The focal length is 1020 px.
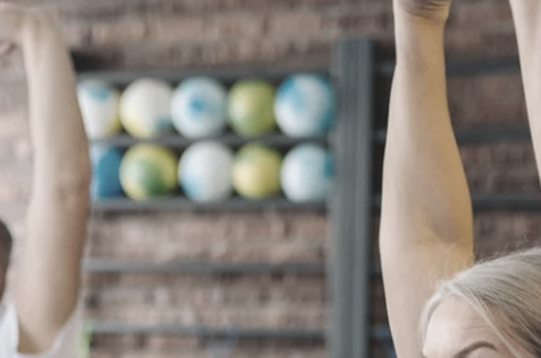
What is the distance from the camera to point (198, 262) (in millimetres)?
4464

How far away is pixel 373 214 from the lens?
4305mm

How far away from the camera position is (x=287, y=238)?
4444 mm

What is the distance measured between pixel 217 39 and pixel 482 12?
3.80 feet

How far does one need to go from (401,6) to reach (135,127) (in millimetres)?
3283

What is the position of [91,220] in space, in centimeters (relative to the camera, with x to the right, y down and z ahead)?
(-82, 19, 461)

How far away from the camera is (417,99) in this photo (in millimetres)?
1212

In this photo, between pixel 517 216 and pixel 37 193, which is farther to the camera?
pixel 517 216

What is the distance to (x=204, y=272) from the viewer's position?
4506mm

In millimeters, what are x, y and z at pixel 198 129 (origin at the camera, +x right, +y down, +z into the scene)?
(-304, -210, 4270)

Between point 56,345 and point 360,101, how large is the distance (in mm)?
2669

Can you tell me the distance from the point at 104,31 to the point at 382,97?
1343 mm

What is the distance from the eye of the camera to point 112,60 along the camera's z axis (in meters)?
4.71

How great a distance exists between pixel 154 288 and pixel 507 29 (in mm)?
1893

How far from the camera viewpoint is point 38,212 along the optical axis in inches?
68.8

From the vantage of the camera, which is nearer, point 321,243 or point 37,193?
point 37,193

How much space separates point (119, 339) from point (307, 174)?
1.19m

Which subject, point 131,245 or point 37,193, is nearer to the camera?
point 37,193

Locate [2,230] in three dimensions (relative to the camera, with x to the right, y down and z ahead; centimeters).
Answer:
(-53, 10, 198)

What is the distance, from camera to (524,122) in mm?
4309

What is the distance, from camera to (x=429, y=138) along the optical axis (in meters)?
1.22
